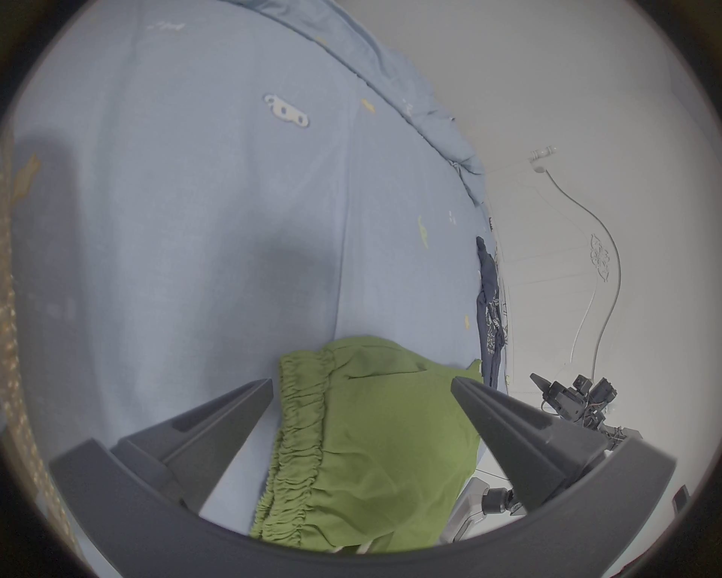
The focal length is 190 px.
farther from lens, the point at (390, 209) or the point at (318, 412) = the point at (390, 209)
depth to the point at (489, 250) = 79.2 centimeters
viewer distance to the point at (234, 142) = 10.4 centimeters
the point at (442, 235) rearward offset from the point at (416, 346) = 12.7 centimeters
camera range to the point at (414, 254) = 25.4 centimeters
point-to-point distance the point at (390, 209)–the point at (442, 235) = 16.8 centimeters
